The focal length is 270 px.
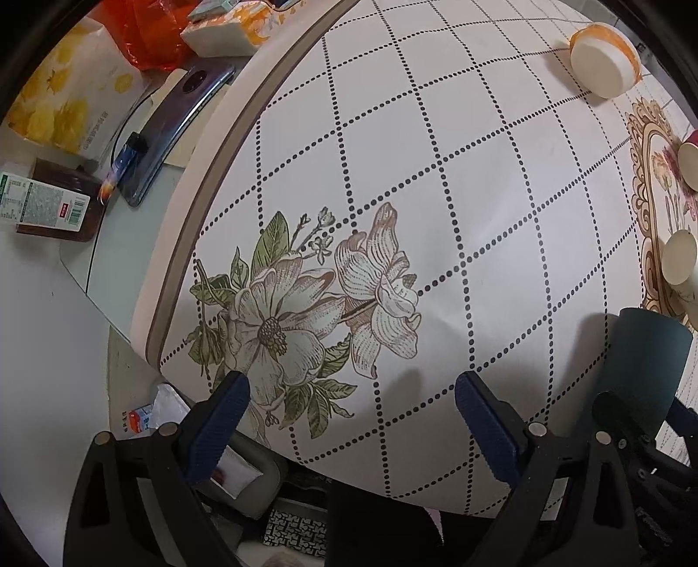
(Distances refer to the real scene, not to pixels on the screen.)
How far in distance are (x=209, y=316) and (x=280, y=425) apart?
0.281 feet

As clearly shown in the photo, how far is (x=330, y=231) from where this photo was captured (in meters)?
0.148

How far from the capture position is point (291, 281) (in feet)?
0.499

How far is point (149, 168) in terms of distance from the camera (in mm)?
166

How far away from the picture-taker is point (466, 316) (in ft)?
0.453

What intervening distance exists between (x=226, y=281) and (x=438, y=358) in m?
0.137

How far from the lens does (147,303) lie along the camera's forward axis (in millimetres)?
170

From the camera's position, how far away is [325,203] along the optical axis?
14.9 cm

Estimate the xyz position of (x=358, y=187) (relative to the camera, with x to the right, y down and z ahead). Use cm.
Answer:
(0.5, -6.2, 14.6)

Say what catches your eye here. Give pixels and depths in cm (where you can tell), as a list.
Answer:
- gold-trimmed mat (650, 144)
- bench (436, 174): 13.9 cm

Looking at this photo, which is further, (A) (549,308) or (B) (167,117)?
(B) (167,117)

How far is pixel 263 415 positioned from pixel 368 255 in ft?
0.391

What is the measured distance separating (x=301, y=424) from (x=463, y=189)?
172mm

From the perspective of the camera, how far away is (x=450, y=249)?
0.455 ft

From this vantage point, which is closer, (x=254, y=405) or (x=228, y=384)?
(x=228, y=384)

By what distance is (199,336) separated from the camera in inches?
6.41

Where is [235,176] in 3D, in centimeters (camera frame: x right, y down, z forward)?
(-7.8, -8.1, 15.8)

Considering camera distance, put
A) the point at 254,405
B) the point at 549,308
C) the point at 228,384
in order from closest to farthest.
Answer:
the point at 228,384 → the point at 549,308 → the point at 254,405
